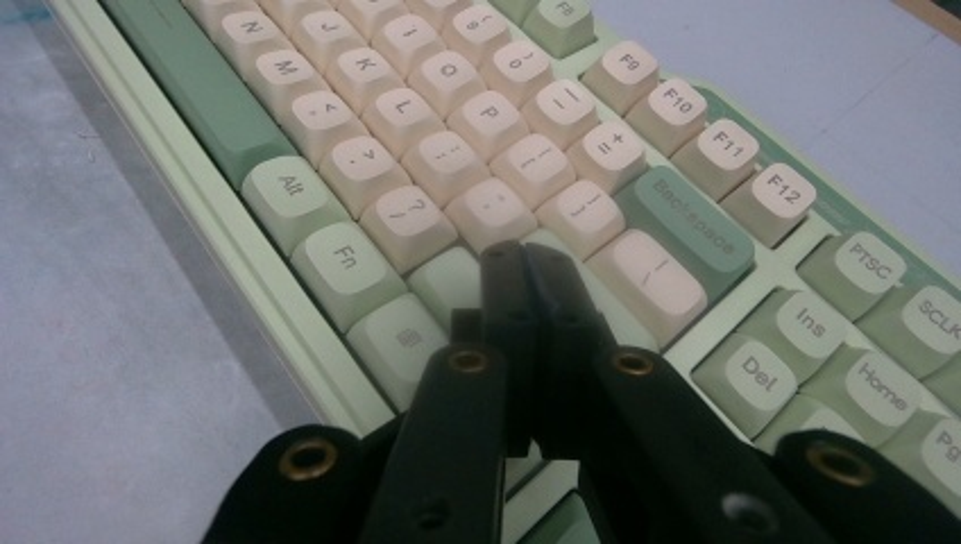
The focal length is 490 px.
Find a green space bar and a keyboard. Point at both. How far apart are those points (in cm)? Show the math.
Green space bar: at (239, 132), depth ≈ 12.1 cm
Keyboard: at (375, 137), depth ≈ 13.2 cm
Gap across the image ≈ 3.1 cm
Depth gap = 13.2 - 12.1 = 1.1 cm
Straight-line distance = √(gap across the image² + depth gap²) = √(3.1² + 1.1²) = 3.3 cm
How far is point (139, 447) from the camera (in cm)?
10.8
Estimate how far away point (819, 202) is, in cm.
14.1
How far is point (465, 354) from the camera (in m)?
0.073
